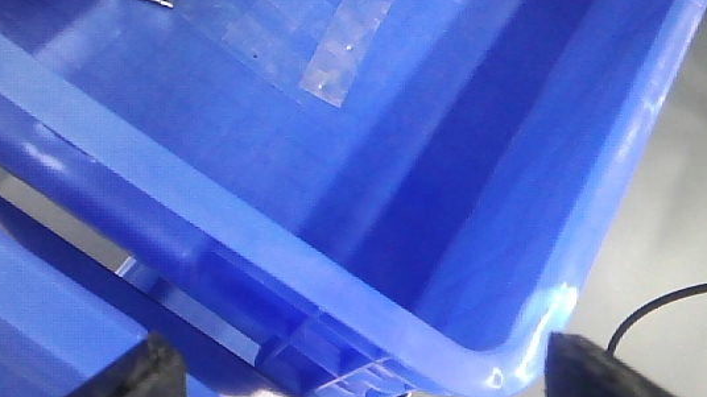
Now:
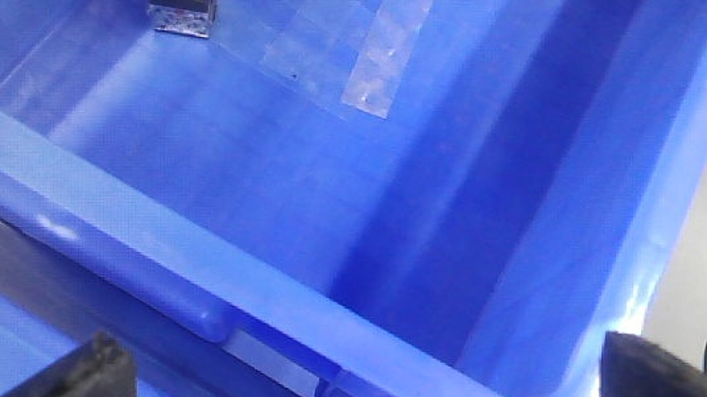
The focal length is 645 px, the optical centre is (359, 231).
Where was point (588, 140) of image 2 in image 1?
[525, 147]
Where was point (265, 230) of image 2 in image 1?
hidden
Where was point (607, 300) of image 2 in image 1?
[549, 270]
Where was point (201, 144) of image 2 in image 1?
[158, 110]
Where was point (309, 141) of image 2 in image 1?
[265, 120]
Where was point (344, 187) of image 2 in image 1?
[296, 168]
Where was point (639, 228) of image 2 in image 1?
[578, 212]
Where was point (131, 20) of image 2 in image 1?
out of view
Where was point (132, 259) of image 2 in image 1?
[119, 193]
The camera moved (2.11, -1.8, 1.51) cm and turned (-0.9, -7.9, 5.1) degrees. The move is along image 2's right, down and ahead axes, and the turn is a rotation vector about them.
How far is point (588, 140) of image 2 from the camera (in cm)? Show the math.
Match in image 1: (525, 147)
Lens distortion: small
Without the rotation = (525, 147) rotated by (0.9, 7.9, -5.1) degrees = (615, 113)
Parallax in x = 615 - 588 = 27 px
Pixels from centre = 615 - 359 = 256 px
Depth = (focal length * move right - pixels from centre * move ahead) / parallax = (645 * 2.11 - 256 * 1.51) / 27 = (1360.95 - 386.56) / 27 = 974.39 / 27 = 36.1 cm
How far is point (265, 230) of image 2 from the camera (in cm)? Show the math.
Match in image 1: hidden, so can't triangulate
Depth ~ 35.9 cm
